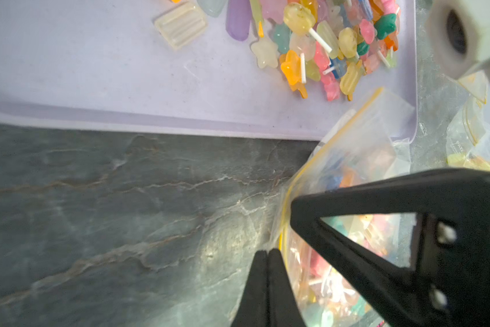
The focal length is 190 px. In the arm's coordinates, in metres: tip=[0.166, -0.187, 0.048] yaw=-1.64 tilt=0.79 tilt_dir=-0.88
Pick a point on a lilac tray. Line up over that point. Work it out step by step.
Lilac tray: at (82, 66)
Going straight down, the gripper lands at: (230, 238)
Offset right in the image: about -0.071 m
Offset up in the image: about 0.084 m
Image right, in the arm's axes = (cos(yaw), sin(yaw)) = (cos(-1.64), sin(-1.64)) = (-0.069, -0.998)
Image up, in the arm's axes = (-sin(yaw), cos(yaw)) = (0.998, -0.069)
Move = offset right * image right + offset up * image up = -0.071 * (-0.069, -0.998) + 0.084 * (0.998, -0.069) = (0.089, 0.065) m
Goal = tip + move = (0.166, -0.187) + (0.089, 0.065) = (0.255, -0.122) m
Length of the move = sqrt(0.089^2 + 0.065^2) = 0.110 m
Lined up before the move (within 0.02 m)? 0.110 >= 0.02, so no
